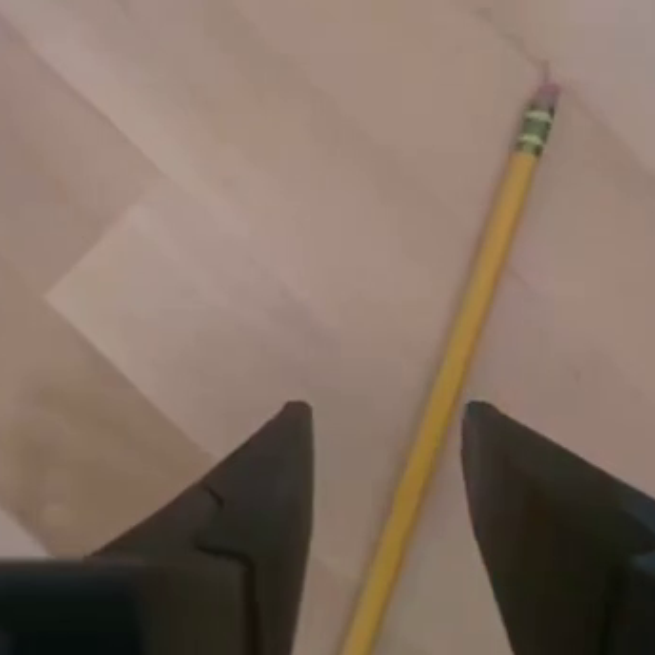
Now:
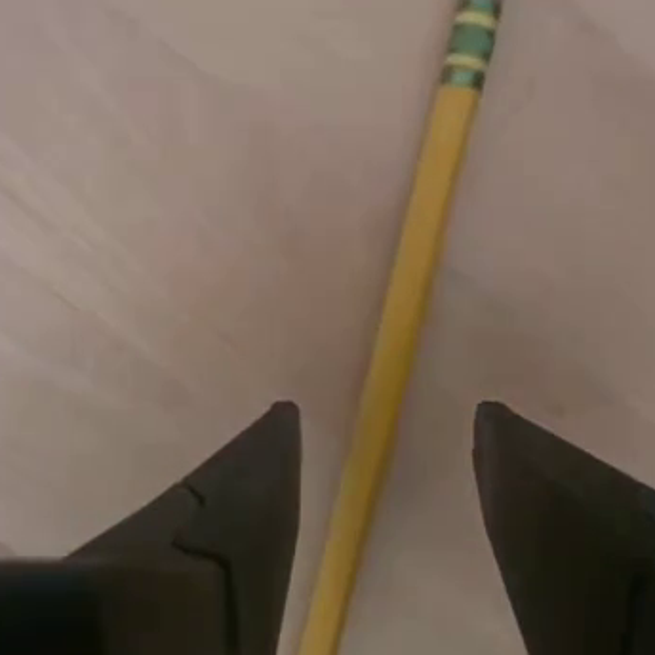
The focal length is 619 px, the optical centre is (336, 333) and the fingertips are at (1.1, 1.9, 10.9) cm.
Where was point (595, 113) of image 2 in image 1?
[610, 183]
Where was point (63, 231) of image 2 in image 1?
[256, 223]
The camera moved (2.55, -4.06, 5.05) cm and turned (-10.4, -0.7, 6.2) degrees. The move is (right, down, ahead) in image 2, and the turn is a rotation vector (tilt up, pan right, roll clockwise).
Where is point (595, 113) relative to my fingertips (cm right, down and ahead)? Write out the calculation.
In image 1: (610, 183)
Lens distortion: small
With the camera's turn undone = (610, 183) rotated by (10.4, 0.7, -6.2) degrees = (613, 24)
Parallax in y = 24 - 113 = -89 px
Pixels from centre = 24 - 333 = -309 px
Depth = (focal length · move down - pixels from centre · move ahead) / parallax = (619 · (-4.06) - (-309) · 5.05) / (-89) = (-2513.14 - (-1560.45)) / (-89) = -952.69 / (-89) = 10.7 cm
Right of the camera = (x - centre x) · depth / focal length = (595 - 336) · 10.7 / 619 = 4.5 cm
Down from the camera = (y - centre y) · depth / focal length = (113 - 333) · 10.7 / 619 = -3.8 cm
From the fingertips = (right, down, depth) - fingertips = (4.5, -3.8, 10.7) - (1.1, 1.9, 10.9) = (3.4, -5.7, -0.2) cm
Between the fingers? no
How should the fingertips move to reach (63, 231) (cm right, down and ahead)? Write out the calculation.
In image 1: (256, 223)
Lens distortion: small
With the camera's turn undone = (256, 223) rotated by (10.4, 0.7, -6.2) degrees = (242, 112)
Parallax in x = 242 - 63 = 179 px
Pixels from centre = 242 - 336 = -94 px
Depth = (focal length · move right - pixels from centre · move ahead) / parallax = (619 · 2.55 - (-94) · 5.05) / 179 = (1578.45 - (-474.7)) / 179 = 2053.15 / 179 = 11.5 cm
Right of the camera = (x - centre x) · depth / focal length = (63 - 336) · 11.5 / 619 = -5.1 cm
Down from the camera = (y - centre y) · depth / focal length = (231 - 333) · 11.5 / 619 = -1.9 cm
From the fingertips = (right, down, depth) - fingertips = (-5.1, -1.9, 11.5) - (1.1, 1.9, 10.9) = (-6.2, -3.8, 0.6) cm
Between the fingers? no
